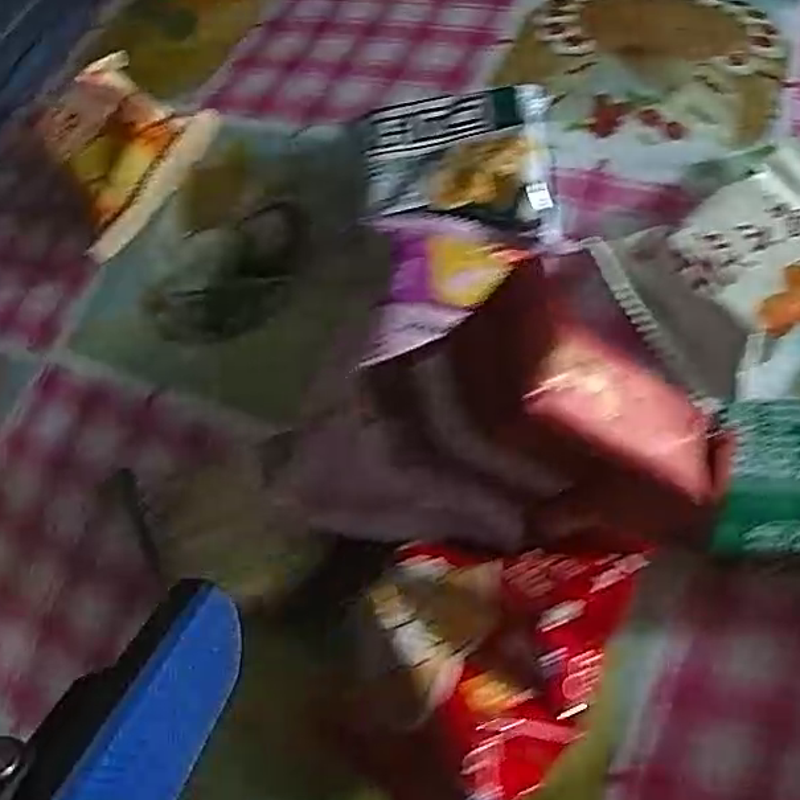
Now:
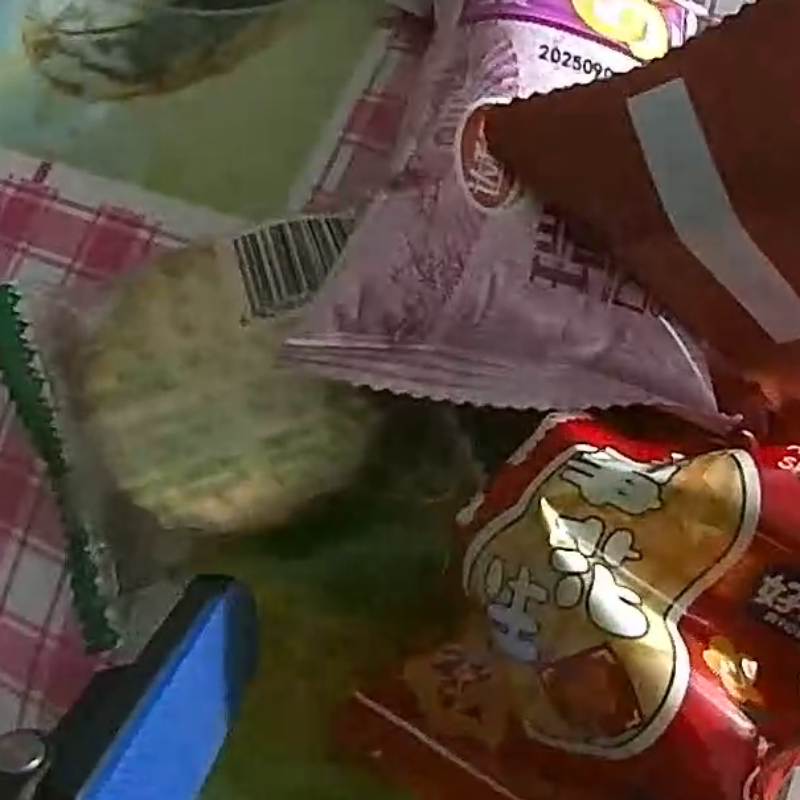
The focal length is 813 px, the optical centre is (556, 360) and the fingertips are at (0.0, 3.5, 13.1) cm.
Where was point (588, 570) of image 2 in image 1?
[394, 628]
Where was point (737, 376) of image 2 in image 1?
[537, 515]
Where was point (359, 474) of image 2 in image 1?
[318, 576]
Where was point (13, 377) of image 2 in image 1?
[139, 522]
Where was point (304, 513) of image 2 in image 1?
[292, 599]
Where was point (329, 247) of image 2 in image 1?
[293, 449]
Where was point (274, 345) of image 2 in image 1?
[272, 504]
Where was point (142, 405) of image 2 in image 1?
[206, 536]
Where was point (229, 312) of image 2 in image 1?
[253, 485]
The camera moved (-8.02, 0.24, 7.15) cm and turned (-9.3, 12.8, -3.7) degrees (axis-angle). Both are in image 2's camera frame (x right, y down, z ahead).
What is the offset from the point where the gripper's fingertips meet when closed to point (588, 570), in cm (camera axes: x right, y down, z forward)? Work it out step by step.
Same point in image 1: (394, 628)
Lens distortion: significant, but it mostly cancels in the depth
Corrected for the turn = (394, 628) rotated by (9.3, -12.8, 3.7) degrees = (190, 485)
Parallax in x = 190 − 588 = -398 px
Pixels from centre = 190 − 556 = -366 px
Depth = (focal length × move right − pixels from centre × move ahead) / parallax = (813 × (-8.02) − (-366) × 7.15) / (-398) = (-6520.26 − (-2616.9)) / (-398) = -3903.36 / (-398) = 9.8 cm
Right of the camera = (x − centre x) × depth / focal length = (588 − 556) × 9.8 / 813 = 0.4 cm
Down from the camera = (y − centre y) × depth / focal length = (570 − 360) × 9.8 / 813 = 2.5 cm
Offset = (right, down, depth) − fingertips = (0.4, 2.5, 9.8) − (0.0, 3.5, 13.1) = (0.4, -1.0, -3.3) cm
Is that point where the fingertips would close? maybe
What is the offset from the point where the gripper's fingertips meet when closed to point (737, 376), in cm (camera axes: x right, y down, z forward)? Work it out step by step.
Same point in image 1: (537, 515)
Lens distortion: small
Corrected for the turn = (537, 515) rotated by (9.3, -12.8, 3.7) degrees = (347, 376)
Parallax in x = 347 − 737 = -390 px
Pixels from centre = 347 − 556 = -209 px
Depth = (focal length × move right − pixels from centre × move ahead) / parallax = (813 × (-8.02) − (-209) × 7.15) / (-390) = (-6520.26 − (-1494.35)) / (-390) = -5025.91 / (-390) = 12.9 cm
Right of the camera = (x − centre x) × depth / focal length = (737 − 556) × 12.9 / 813 = 2.9 cm
Down from the camera = (y − centre y) × depth / focal length = (376 − 360) × 12.9 / 813 = 0.3 cm
Offset = (right, down, depth) − fingertips = (2.9, 0.3, 12.9) − (0.0, 3.5, 13.1) = (2.9, -3.2, -0.2) cm
Is that point where the fingertips would close? no
